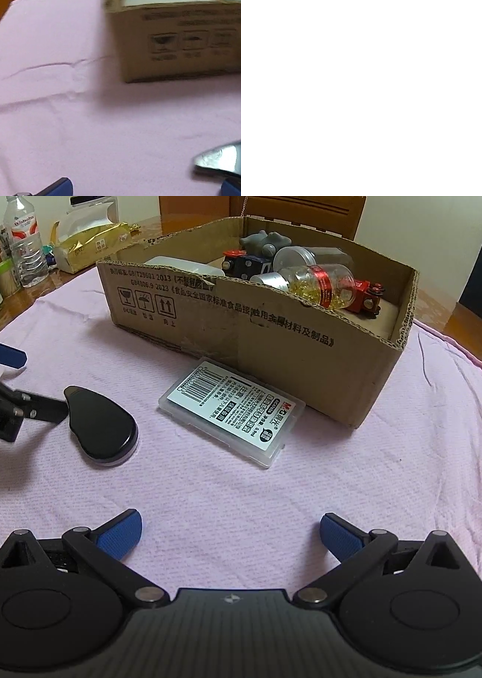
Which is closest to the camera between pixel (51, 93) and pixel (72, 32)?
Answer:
pixel (51, 93)
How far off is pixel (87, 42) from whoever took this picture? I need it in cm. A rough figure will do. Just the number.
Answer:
26
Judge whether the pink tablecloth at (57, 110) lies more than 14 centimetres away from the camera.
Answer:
Yes.
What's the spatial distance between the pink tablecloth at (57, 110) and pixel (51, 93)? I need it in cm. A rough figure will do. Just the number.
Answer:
2
